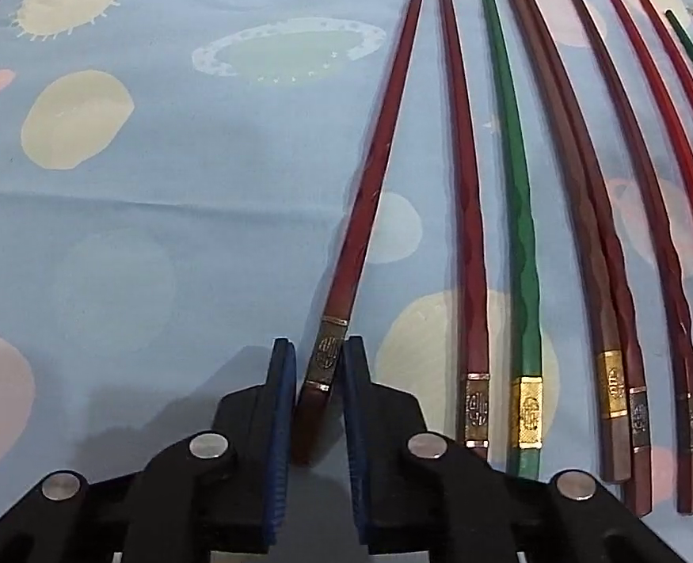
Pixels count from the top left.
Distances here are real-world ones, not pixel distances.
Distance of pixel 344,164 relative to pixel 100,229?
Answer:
81 millimetres.
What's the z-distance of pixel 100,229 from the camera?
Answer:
140 millimetres.
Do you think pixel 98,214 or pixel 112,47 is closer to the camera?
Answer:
Pixel 98,214.
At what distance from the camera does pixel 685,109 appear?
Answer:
174 millimetres.
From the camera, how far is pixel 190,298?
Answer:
134 millimetres.
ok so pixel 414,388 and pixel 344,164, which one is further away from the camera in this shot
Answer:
Pixel 344,164.
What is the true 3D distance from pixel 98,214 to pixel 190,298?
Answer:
44 millimetres.
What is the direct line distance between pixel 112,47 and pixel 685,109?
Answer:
256 millimetres.
